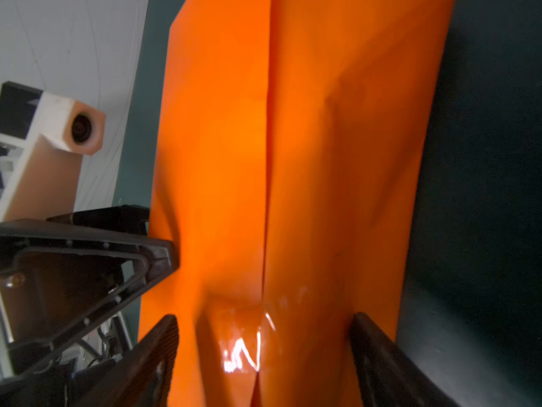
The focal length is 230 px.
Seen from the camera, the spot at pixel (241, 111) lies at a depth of 84 millimeters.
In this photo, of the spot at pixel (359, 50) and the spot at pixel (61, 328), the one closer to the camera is the spot at pixel (359, 50).
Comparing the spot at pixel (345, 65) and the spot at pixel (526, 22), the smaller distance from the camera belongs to the spot at pixel (345, 65).
